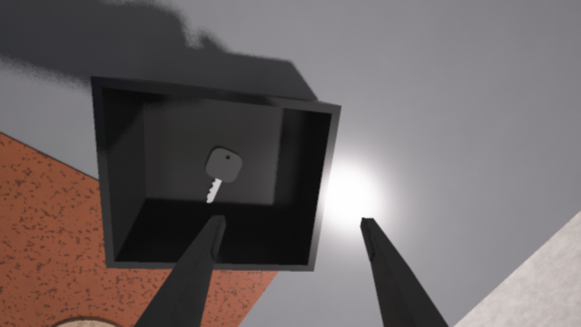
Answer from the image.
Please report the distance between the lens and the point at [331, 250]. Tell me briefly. Around 281 mm.
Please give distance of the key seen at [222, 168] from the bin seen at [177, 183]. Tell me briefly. 44 mm
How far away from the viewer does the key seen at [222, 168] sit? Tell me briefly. About 232 mm from the camera.
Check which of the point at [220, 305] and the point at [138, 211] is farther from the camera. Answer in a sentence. The point at [220, 305] is further.
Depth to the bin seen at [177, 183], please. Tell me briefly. Maybe 234 mm.
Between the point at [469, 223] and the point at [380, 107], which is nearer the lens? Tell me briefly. the point at [380, 107]
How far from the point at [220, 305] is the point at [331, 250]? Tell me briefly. Somewhere around 134 mm.
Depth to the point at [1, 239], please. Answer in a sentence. I'd estimate 231 mm.
